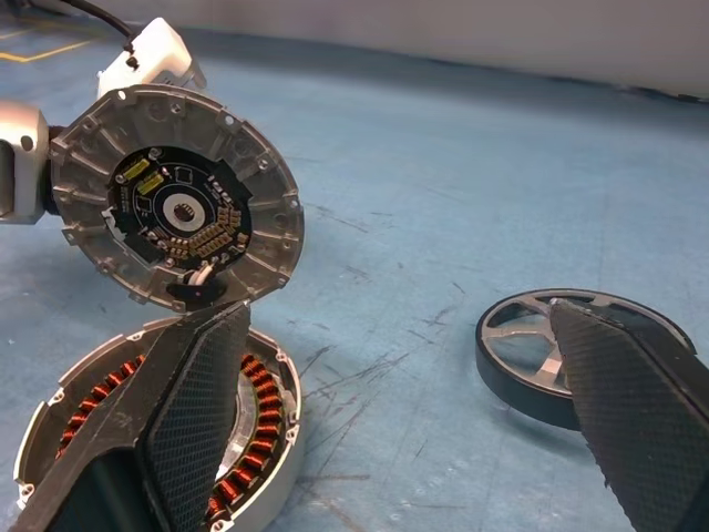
is pixel 207,369 further away than 4 cm from cam
(yes/no)
Answer: Yes
For my depth test, please say which of pixel 544,268 and pixel 305,147 is the farther object.
Answer: Pixel 305,147
What's the depth to pixel 106,263?
Answer: 17.7 cm
Need depth of pixel 302,375 from the camera.
Answer: 21.2 cm
For this image, determine the depth of pixel 142,374.
Answer: 6.8 cm
